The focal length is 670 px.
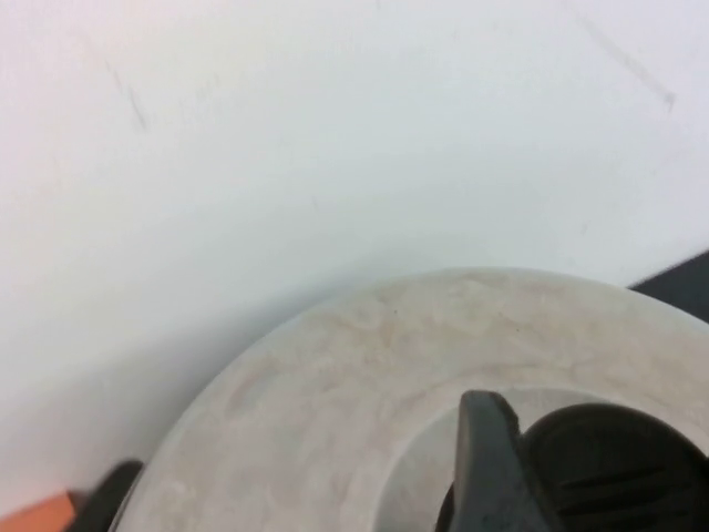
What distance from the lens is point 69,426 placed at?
1.100 feet

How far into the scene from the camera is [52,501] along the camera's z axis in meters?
0.358

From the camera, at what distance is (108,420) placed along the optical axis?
1.131ft

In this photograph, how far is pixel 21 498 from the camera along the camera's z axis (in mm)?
352

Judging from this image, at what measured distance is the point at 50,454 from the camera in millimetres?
342

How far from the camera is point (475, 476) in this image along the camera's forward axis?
84 millimetres

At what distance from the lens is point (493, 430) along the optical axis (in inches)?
3.75

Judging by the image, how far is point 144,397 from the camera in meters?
0.345

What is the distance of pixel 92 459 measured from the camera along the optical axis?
14.09 inches
